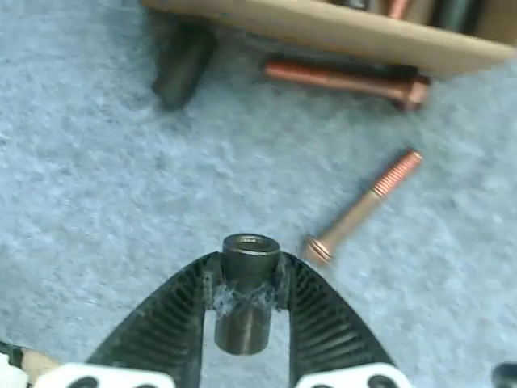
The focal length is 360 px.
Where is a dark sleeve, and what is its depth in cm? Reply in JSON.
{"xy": [249, 249], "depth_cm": 11.3}
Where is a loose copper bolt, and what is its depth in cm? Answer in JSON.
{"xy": [363, 206], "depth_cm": 17.9}
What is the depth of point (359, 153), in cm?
18.3
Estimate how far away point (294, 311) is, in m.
0.099
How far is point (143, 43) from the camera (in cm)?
18.1
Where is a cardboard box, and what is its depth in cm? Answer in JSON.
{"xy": [324, 27], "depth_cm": 13.4}
